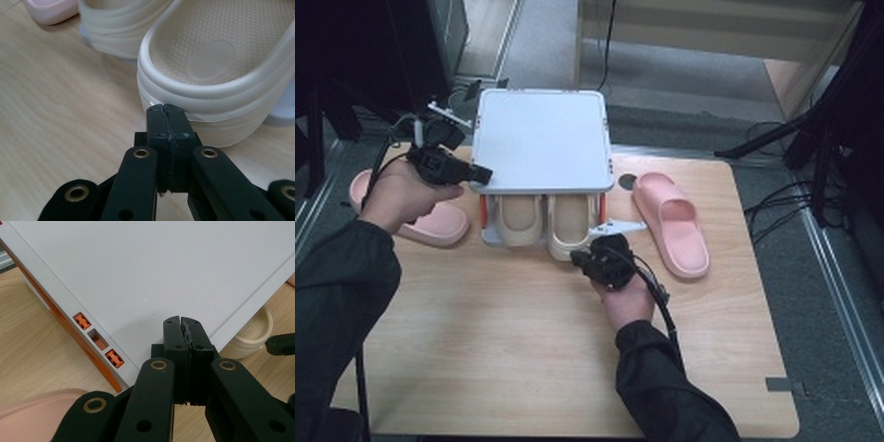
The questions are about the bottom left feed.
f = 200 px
* **depth to the shelf at [159, 266] (mm):** 128
* **farther target (the surface at [21, 418], the surface at [180, 316]):** surface at [21, 418]
* **the shelf at [159, 266] / the surface at [21, 418] distance (mm):** 212
* **camera range to the surface at [135, 412] (mm):** 52
* **the surface at [255, 339] → the surface at [36, 413] length (mm):** 272
* **the surface at [212, 418]-to-surface at [36, 413] depth gap (mm):** 146
* **depth at the surface at [255, 339] (mm):** 250
* **range to the surface at [214, 321] (mm):** 118
